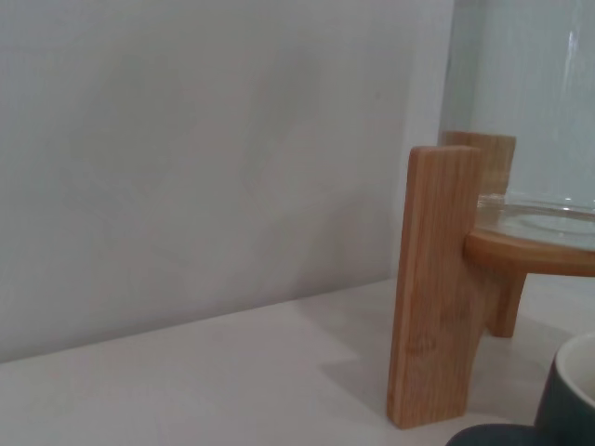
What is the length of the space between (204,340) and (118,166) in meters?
0.126

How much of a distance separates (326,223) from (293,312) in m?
0.086

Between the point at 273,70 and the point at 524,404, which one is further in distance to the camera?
the point at 273,70

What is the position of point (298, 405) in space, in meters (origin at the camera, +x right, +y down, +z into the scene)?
(0.004, 0.098, 0.309)

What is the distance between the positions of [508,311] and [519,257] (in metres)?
0.153

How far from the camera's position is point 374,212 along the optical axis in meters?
0.502

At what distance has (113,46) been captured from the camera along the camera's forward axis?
33.7 cm

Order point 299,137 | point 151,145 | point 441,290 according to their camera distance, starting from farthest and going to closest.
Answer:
point 299,137 > point 151,145 > point 441,290

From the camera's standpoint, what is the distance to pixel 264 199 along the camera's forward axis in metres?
0.430

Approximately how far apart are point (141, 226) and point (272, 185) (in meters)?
0.105

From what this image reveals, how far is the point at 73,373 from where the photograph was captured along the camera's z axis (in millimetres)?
329

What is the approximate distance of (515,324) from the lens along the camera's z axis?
43.3cm

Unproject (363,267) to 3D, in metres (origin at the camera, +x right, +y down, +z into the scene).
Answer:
(0.066, 0.038, 0.513)

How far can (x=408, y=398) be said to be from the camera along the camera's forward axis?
0.287m

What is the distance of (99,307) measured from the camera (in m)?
0.376

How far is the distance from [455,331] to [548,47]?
0.473 feet

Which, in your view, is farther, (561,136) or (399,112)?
(399,112)

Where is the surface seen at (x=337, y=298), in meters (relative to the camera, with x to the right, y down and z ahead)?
(0.038, 0.060, 0.463)

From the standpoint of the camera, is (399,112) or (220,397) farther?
(399,112)

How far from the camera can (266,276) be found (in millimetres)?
451

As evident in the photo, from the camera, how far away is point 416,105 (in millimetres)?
497

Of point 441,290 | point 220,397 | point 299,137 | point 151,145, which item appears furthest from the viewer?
point 299,137

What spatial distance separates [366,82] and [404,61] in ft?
0.145
